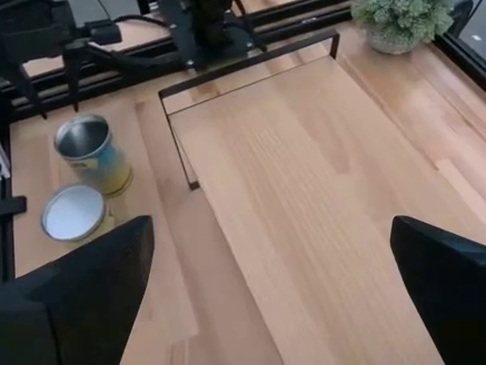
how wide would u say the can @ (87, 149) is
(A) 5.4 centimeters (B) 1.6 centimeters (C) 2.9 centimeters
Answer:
A
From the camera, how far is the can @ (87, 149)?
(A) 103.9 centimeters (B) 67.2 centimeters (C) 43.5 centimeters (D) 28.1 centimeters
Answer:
C
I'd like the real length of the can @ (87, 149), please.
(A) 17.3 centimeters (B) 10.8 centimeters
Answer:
B
